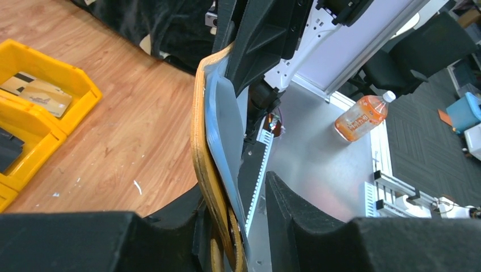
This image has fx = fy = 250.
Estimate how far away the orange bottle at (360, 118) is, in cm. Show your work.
True size ≈ 19.8 cm
Endpoints: (341, 135), (392, 92)
Size in pixels = √((392 − 341)² + (135 − 92)²) = 67 px
Distance = focal length × true size / size in pixels = 250 × 19.8 / 67 = 73.9 cm
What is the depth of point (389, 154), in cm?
89.9
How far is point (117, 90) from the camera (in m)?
0.590
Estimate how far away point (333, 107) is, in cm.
91.6
